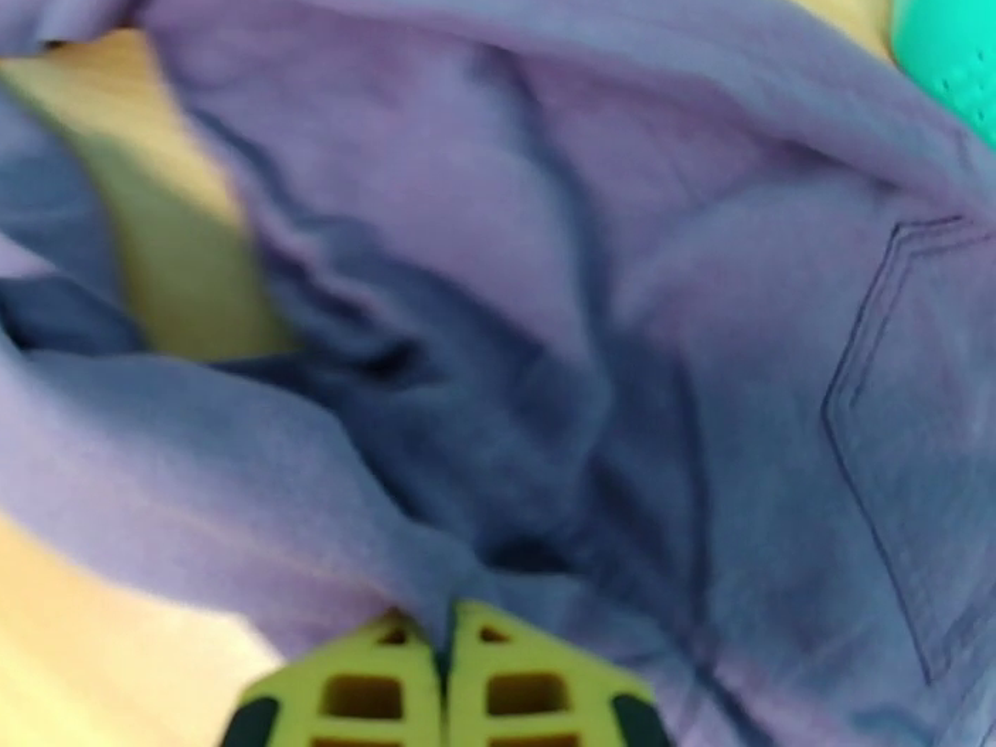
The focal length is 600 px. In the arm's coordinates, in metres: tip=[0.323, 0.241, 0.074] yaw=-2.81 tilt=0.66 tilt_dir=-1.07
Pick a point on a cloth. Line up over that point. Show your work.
Cloth: pixel (632, 275)
Where the gripper would land: (479, 570)
Error right in the picture ~ 0.040 m
Error up in the picture ~ 0.072 m
Picture right, in the arm's axes = (cos(yaw), sin(yaw)) = (cos(-2.81), sin(-2.81)) = (-0.946, -0.326)
Picture up, in the arm's axes = (-sin(yaw), cos(yaw)) = (0.326, -0.946)
Move = error right * picture right + error up * picture up = 0.040 * (-0.946, -0.326) + 0.072 * (0.326, -0.946) = (-0.014, -0.081) m
New position = tip + move = (0.323, 0.241) + (-0.014, -0.081) = (0.309, 0.160) m
Distance to move = sqrt((-0.014)**2 + (-0.081)**2) = 0.082 m
Lined up to begin with (within 0.02 m)? 0.082 >= 0.02, so no
